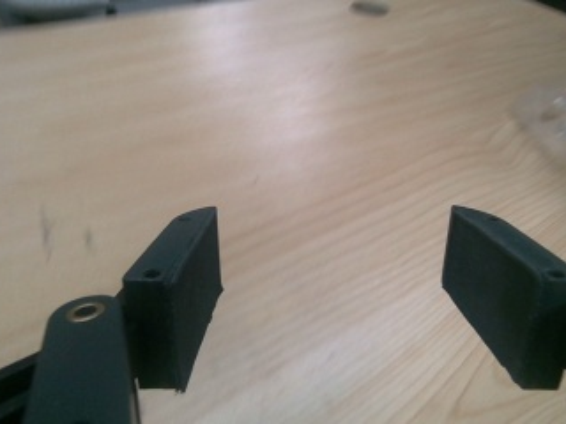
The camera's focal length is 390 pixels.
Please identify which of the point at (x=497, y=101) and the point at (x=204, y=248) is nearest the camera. point at (x=204, y=248)
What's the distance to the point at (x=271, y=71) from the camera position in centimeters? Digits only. 35.5
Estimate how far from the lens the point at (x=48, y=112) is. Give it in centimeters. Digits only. 29.6
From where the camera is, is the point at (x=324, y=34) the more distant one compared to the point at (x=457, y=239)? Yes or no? Yes
